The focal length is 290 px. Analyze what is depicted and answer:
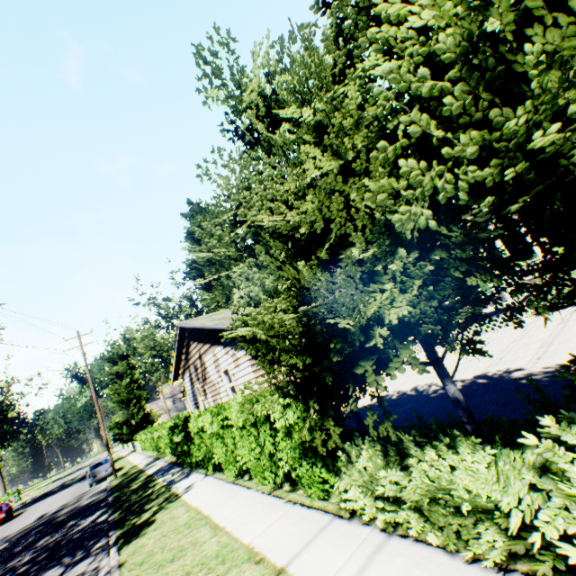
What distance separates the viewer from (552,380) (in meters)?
6.33

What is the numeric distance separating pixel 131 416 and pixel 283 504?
43.1 m

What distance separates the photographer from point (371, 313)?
3.39 meters

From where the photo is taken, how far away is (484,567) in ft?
9.48

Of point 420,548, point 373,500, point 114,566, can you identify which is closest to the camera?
point 420,548

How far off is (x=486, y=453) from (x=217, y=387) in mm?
12255

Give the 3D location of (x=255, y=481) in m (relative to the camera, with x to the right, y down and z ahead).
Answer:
(-0.94, 5.56, 8.25)

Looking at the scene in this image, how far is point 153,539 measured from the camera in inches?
285

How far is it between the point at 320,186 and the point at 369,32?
1531mm

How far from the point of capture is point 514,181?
1729mm

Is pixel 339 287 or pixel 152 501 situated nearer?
pixel 339 287

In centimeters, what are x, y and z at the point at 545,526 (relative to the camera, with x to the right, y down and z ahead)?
(221, 204, 247)

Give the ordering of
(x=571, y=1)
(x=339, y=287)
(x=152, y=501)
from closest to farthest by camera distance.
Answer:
1. (x=571, y=1)
2. (x=339, y=287)
3. (x=152, y=501)

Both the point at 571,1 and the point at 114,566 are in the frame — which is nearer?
the point at 571,1

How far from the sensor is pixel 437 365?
12.2ft

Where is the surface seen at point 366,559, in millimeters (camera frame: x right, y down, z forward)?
(998, 3438, 3648)

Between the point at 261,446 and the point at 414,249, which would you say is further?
the point at 261,446

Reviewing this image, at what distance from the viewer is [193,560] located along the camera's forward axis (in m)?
5.44

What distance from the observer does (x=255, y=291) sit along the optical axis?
12.0 ft

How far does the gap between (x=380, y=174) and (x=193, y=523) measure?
8.80 meters

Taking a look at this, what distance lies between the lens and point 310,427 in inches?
222

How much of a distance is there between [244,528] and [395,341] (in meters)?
5.32

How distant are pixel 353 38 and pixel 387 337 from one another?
11.3 ft
